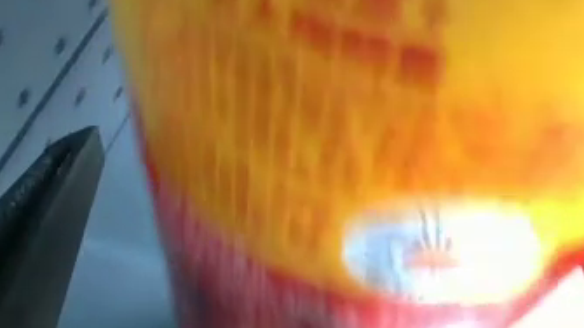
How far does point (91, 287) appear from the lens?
8.38 inches

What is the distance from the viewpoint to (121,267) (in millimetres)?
222

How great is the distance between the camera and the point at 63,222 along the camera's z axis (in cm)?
10.0

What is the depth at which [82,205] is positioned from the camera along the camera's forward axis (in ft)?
0.36

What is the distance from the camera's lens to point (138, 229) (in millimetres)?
236

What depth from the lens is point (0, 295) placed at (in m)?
0.08

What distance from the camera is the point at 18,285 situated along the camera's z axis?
0.266 ft
